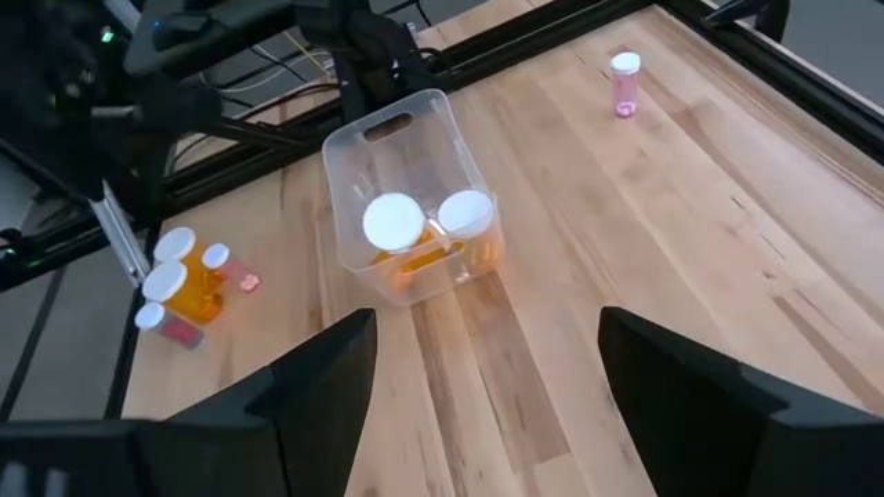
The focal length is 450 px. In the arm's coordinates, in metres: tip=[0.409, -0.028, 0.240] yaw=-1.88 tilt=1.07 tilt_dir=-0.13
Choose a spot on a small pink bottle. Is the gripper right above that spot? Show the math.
Small pink bottle: pixel (627, 61)
Going straight down, the gripper lands: below the picture
Error right in the picture ≈ 0.114 m
Error up in the picture ≈ 0.362 m
Picture right, in the arm's axes = (cos(yaw), sin(yaw)) = (cos(-1.88), sin(-1.88)) = (-0.304, -0.953)
Picture up, in the arm's axes = (-sin(yaw), cos(yaw)) = (0.953, -0.304)
Move = error right * picture right + error up * picture up = 0.114 * (-0.304, -0.953) + 0.362 * (0.953, -0.304) = (0.310, -0.219) m
Target = tip + move = (0.409, -0.028) + (0.310, -0.219) = (0.719, -0.247) m
Length of the move = sqrt(0.310^2 + (-0.219)^2) = 0.380 m
Lined up (within 0.02 m)? 0.380 >= 0.02, so no
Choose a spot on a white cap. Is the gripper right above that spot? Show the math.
White cap: pixel (394, 218)
Going straight down, the gripper lands: below the picture
Error right in the picture ≈ -0.096 m
Error up in the picture ≈ 0.171 m
Picture right, in the arm's axes = (cos(yaw), sin(yaw)) = (cos(-1.88), sin(-1.88)) = (-0.304, -0.953)
Picture up, in the arm's axes = (-sin(yaw), cos(yaw)) = (0.953, -0.304)
Move = error right * picture right + error up * picture up = -0.096 * (-0.304, -0.953) + 0.171 * (0.953, -0.304) = (0.192, 0.040) m
Target = tip + move = (0.409, -0.028) + (0.192, 0.040) = (0.601, 0.012) m
Length of the move = sqrt(0.192^2 + 0.040^2) = 0.196 m
Lined up (within 0.02 m)? 0.196 >= 0.02, so no
